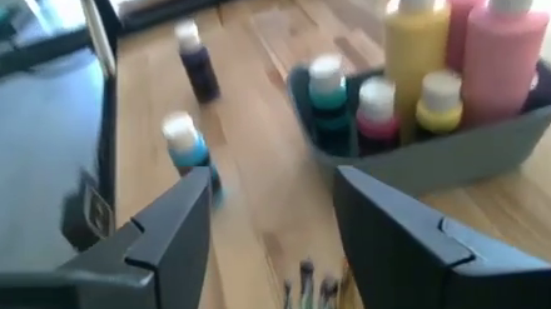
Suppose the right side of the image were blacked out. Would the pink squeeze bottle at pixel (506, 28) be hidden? Yes.
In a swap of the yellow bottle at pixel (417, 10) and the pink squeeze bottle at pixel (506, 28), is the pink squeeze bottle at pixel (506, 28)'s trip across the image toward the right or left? Left.
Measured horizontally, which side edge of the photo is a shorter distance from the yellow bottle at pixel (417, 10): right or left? Right.
